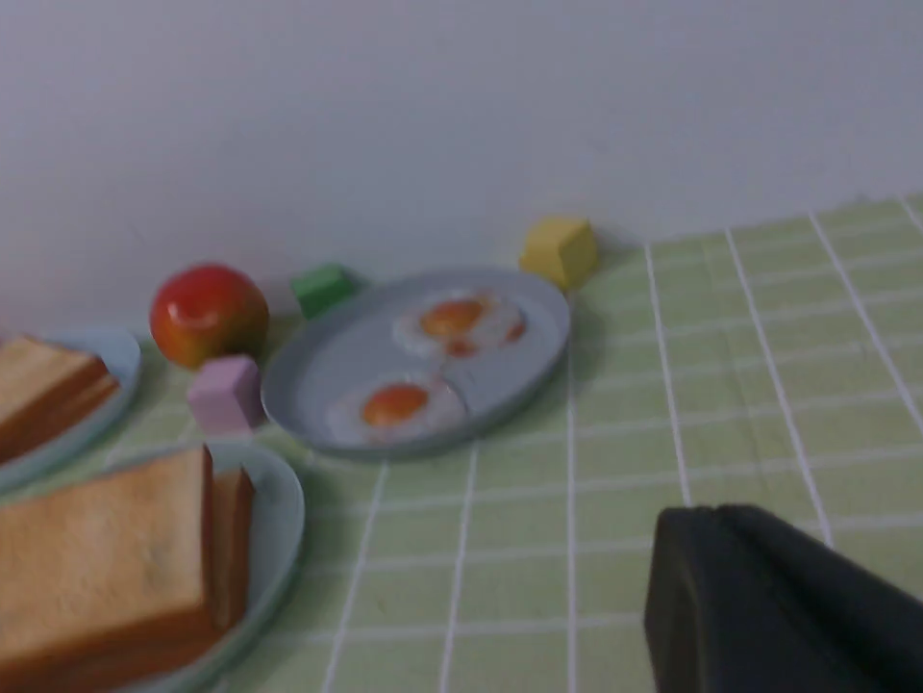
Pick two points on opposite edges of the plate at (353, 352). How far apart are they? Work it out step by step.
Real span ≈ 18.1 cm
Edges: (266, 410), (569, 320)
Apparent span = sqrt((569 - 266)^2 + (410 - 320)^2) = 316 px
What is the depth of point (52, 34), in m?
0.567
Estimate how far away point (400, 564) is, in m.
0.391
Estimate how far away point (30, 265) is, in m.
0.680
